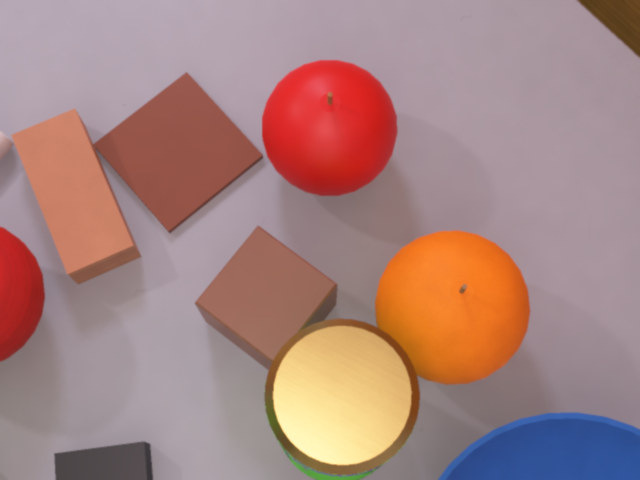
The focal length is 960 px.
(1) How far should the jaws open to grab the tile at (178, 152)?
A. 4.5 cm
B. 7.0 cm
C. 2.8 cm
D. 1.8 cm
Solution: B.
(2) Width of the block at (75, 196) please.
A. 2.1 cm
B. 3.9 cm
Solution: B.
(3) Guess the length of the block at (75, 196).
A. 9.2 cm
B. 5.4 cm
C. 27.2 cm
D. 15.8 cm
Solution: A.
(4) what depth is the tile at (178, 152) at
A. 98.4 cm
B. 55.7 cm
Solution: B.
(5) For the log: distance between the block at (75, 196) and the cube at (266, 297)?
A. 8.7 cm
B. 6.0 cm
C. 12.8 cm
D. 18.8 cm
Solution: C.
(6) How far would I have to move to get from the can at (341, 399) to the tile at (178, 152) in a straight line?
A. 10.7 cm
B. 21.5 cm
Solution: B.
